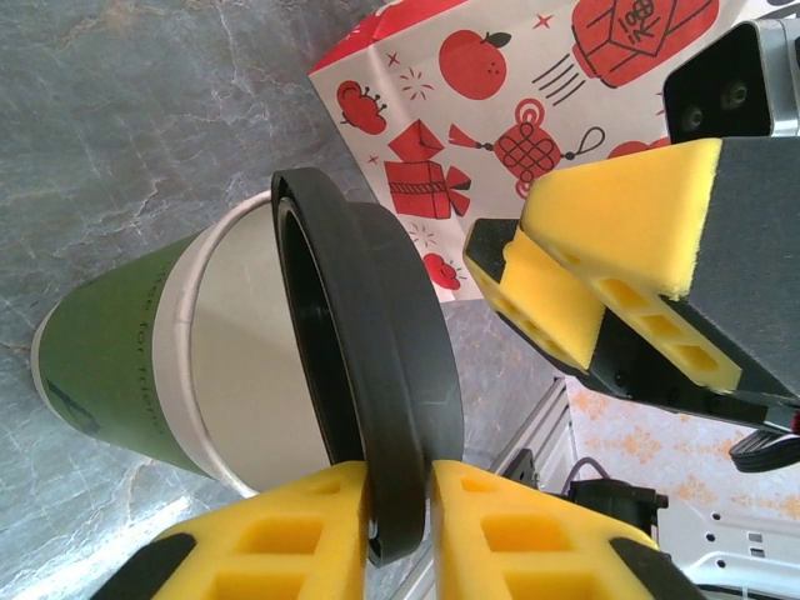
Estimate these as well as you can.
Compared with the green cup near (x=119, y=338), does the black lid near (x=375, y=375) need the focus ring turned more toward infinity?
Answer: no
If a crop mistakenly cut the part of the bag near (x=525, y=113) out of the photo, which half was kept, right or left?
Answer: left
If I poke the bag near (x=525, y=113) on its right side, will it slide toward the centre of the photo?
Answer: yes
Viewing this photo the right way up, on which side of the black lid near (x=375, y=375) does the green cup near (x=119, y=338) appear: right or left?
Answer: left
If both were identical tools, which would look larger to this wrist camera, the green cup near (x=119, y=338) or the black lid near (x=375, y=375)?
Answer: the black lid
